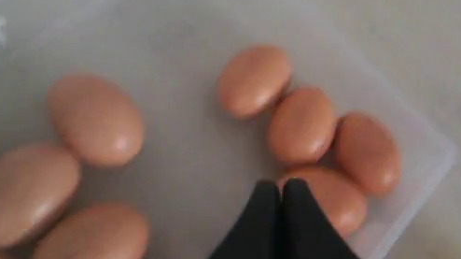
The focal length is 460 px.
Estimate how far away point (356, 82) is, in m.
0.358
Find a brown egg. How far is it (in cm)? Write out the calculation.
Pixel: (96, 119)
Opposite edges: (57, 82), (135, 155)
Apparent span = √((135 - 57)² + (155 - 82)²) = 107 px
Real span ≈ 5.7 cm
Depth = focal length · real span / apparent span = 460 · 5.7 / 107 = 24.5 cm
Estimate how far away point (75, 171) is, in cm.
23.3
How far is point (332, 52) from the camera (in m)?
0.362
